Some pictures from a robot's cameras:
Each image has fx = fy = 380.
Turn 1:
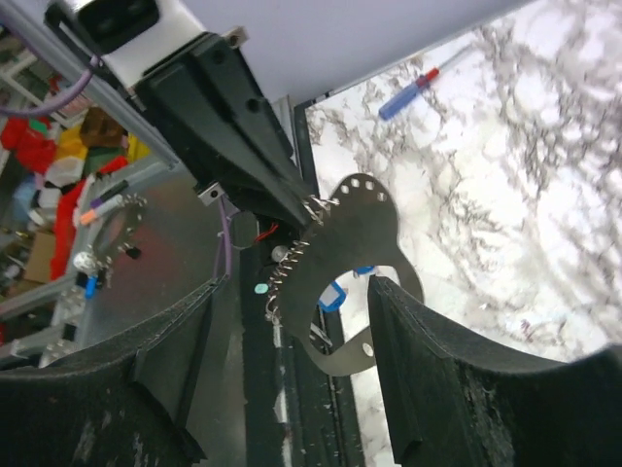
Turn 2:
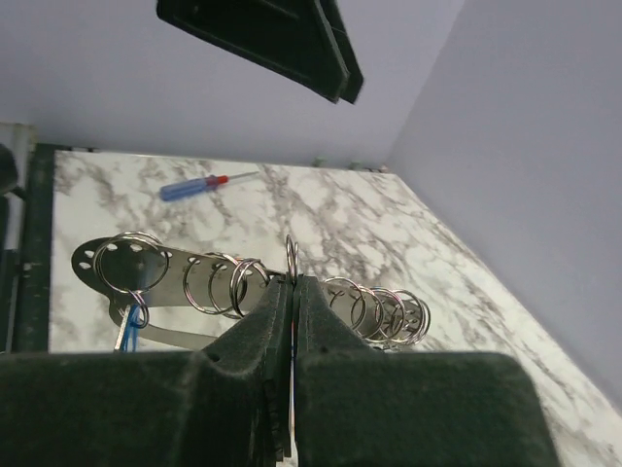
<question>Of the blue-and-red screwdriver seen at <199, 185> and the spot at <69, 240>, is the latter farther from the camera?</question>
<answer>no</answer>
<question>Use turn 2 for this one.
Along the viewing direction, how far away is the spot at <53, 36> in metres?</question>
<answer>Estimated at 0.536m.</answer>
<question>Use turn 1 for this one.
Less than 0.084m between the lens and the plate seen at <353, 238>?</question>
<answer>no</answer>
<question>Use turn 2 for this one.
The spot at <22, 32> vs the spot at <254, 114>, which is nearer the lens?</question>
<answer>The spot at <22, 32> is in front.</answer>
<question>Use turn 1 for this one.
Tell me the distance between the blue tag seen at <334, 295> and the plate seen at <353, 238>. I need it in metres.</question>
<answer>Approximately 0.048m.</answer>
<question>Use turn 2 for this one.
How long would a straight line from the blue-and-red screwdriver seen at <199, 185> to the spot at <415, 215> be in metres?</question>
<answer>Approximately 0.450m.</answer>
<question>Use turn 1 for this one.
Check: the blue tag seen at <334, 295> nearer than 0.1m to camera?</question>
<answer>no</answer>
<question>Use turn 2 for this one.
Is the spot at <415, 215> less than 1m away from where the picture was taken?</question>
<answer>yes</answer>
